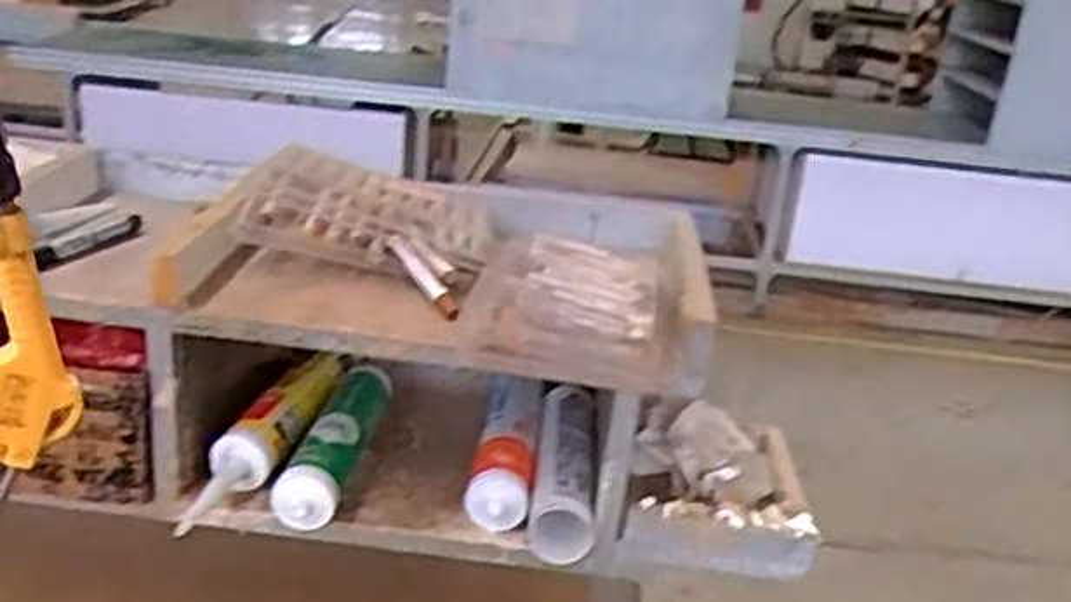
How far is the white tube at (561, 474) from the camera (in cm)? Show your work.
Opposite edges: (564, 384), (560, 565)
True size ≈ 15.2 cm
Size in pixels = √((564 − 560)² + (565 − 384)²) = 181 px
Focal length ≈ 1060 px
Depth = focal length × true size / size in pixels = 1060 × 15.2 / 181 = 89.0 cm
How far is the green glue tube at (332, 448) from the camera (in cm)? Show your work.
Opposite edges: (372, 364), (289, 528)
True size ≈ 15.9 cm
Size in pixels = √((372 − 289)² + (528 − 364)²) = 184 px
Depth = focal length × true size / size in pixels = 1060 × 15.9 / 184 = 91.6 cm
